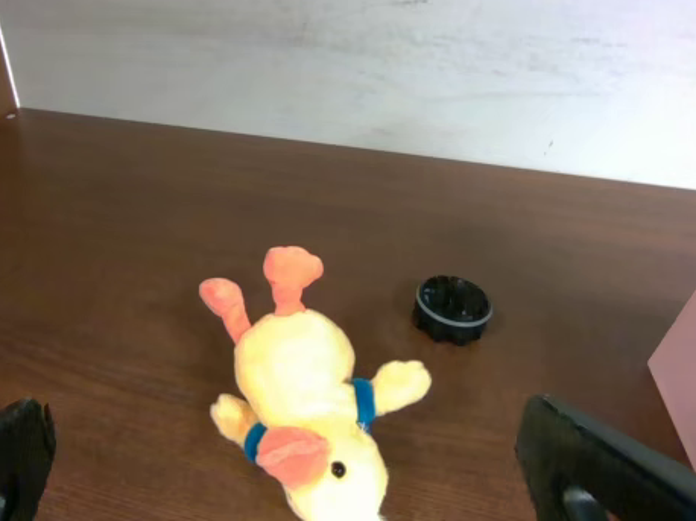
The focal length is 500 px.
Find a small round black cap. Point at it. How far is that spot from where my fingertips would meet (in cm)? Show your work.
Where the fingertips would meet: pixel (285, 423), depth ≈ 9.5 cm
Small round black cap: pixel (455, 309), depth ≈ 35.4 cm
Ahead = object depth - fingertip depth = 35.4 - 9.5 = 25.9 cm
Right of the fingertips ≈ 11.9 cm
Down from the fingertips ≈ 1.0 cm
Total distance = √(ahead² + right² + down²) = √(25.9² + 11.9² + 1.0²) = 28.5 cm
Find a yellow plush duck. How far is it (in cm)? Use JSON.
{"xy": [298, 424], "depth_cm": 23.9}
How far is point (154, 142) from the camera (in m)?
0.616
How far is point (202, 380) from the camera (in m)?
0.313
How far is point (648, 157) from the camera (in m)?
0.550
